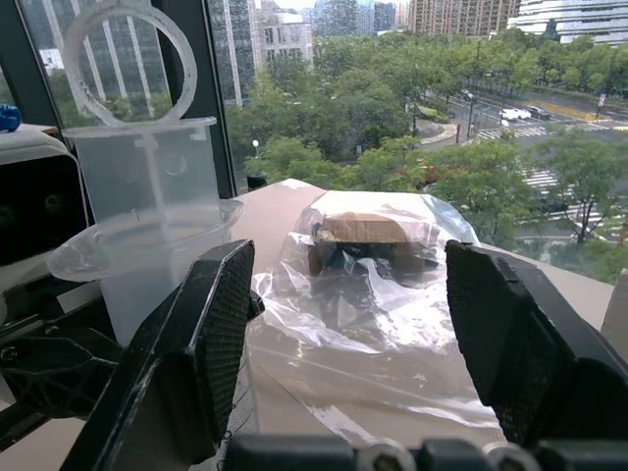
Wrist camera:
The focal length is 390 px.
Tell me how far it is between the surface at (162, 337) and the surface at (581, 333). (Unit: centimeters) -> Approximately 6.7 cm
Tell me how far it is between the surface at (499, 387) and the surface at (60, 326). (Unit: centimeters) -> Approximately 12.8 cm
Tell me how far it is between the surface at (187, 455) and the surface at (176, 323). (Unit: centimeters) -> Approximately 2.2 cm
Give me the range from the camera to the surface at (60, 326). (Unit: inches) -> Approximately 4.9 in
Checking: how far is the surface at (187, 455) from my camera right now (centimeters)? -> Approximately 6.4 cm
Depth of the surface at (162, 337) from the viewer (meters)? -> Approximately 0.061 m
